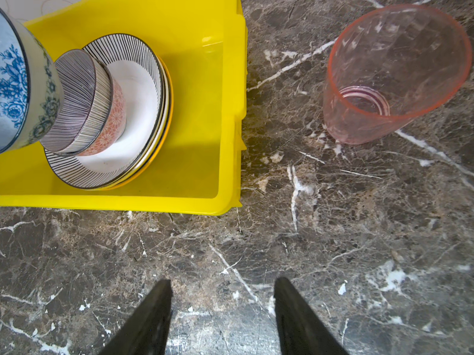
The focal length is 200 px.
the leaf-patterned bowl at (5,115) lateral position vs fingertips: 22.0 cm left
Up/down (gripper camera) from the tool axis to the leaf-patterned bowl at (5,115): up
the leaf-patterned bowl at (5,115) approach depth from the gripper tips: 14.9 cm
